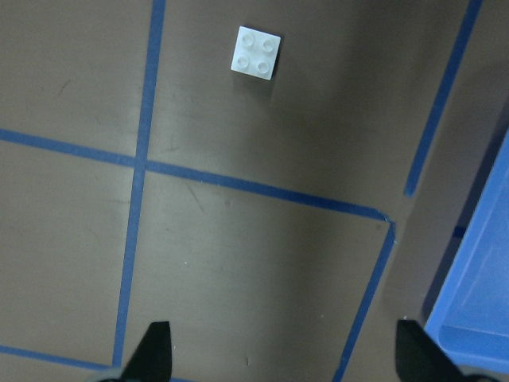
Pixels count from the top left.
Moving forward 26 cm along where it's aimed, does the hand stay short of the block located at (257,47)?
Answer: no
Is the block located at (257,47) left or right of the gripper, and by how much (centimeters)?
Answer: 1.3 cm left
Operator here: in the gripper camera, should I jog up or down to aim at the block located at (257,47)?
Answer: up
